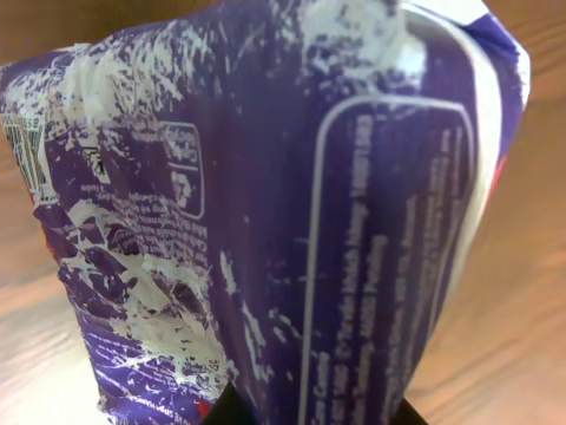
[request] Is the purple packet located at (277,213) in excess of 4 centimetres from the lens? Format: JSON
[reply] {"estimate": true}
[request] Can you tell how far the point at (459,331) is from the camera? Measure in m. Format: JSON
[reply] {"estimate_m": 0.379}
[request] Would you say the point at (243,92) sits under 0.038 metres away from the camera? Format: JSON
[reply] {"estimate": false}
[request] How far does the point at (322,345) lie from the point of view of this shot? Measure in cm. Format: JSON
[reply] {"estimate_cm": 6.1}
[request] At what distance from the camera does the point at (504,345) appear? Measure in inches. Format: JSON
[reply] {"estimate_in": 16.2}
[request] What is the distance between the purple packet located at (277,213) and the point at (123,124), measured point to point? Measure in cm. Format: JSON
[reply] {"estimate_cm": 5.1}
